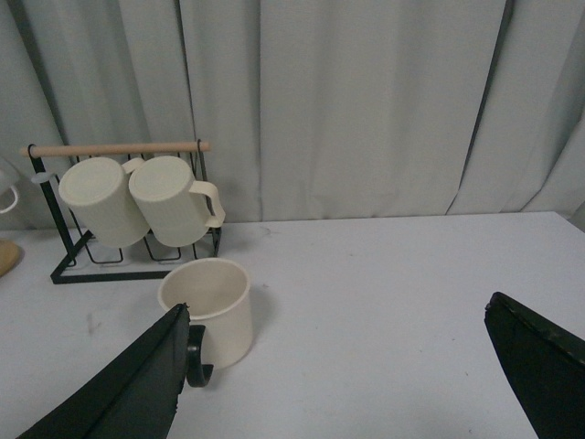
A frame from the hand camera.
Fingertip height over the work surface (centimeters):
26
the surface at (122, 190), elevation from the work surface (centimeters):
15
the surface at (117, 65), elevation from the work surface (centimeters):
27
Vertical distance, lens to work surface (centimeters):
33
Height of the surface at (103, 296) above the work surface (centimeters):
0
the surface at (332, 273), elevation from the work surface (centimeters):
0
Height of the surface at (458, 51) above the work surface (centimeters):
28
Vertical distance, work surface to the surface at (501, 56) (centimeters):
28
